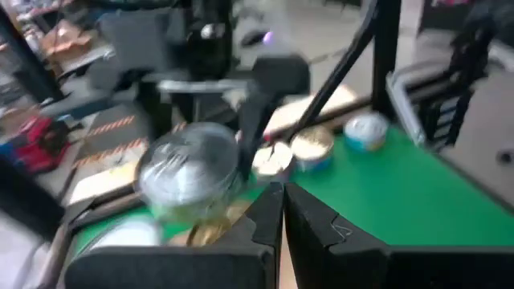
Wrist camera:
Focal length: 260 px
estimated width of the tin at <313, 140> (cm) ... 8
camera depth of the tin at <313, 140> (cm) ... 53
